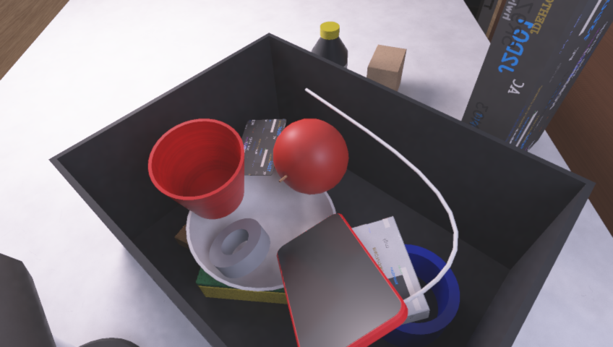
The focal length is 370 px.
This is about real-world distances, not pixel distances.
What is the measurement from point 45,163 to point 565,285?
753 mm

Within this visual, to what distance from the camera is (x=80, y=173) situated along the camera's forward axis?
1.256 feet

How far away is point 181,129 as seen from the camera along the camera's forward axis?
36.2 cm

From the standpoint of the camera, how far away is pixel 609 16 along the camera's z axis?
1.284ft

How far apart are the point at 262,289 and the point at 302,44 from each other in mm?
586

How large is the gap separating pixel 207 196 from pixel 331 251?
0.387ft

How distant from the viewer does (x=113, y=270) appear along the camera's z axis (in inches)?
18.22

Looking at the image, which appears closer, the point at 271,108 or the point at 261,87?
the point at 261,87

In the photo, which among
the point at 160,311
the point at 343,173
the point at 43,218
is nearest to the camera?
the point at 343,173

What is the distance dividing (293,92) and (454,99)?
0.307 m

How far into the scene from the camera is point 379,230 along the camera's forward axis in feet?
1.132

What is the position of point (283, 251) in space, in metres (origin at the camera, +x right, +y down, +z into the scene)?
(-0.023, 0.076, 0.356)

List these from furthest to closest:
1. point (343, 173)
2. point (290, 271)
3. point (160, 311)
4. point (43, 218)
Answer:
1. point (43, 218)
2. point (160, 311)
3. point (343, 173)
4. point (290, 271)

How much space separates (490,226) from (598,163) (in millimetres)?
562

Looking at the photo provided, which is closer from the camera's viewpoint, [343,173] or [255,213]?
[343,173]

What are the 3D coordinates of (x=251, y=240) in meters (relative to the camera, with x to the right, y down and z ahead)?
(-0.054, 0.066, 0.360)

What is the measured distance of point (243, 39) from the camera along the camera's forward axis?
808 millimetres

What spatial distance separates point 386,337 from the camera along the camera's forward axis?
1.266 ft

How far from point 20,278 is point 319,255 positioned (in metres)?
0.216

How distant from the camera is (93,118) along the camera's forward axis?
0.656 meters

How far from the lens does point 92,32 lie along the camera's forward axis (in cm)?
85.5

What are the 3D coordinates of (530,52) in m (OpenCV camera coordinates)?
(0.194, -0.105, 0.318)
